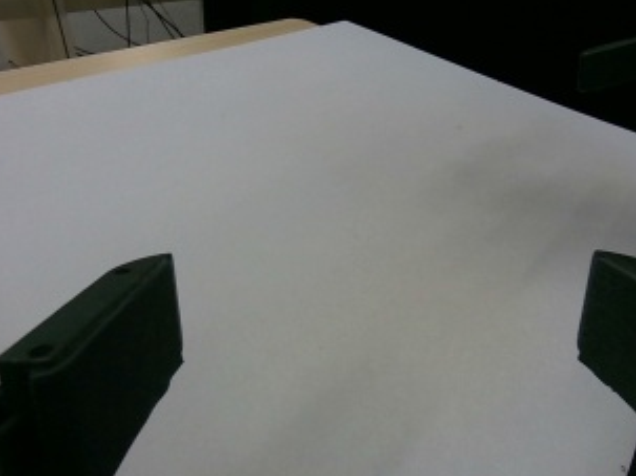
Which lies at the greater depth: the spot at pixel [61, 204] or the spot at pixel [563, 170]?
the spot at pixel [563, 170]
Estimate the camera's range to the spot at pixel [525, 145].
43.1 cm
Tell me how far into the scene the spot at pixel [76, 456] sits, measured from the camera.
6.3 cm
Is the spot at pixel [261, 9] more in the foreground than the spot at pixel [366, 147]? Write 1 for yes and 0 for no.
0
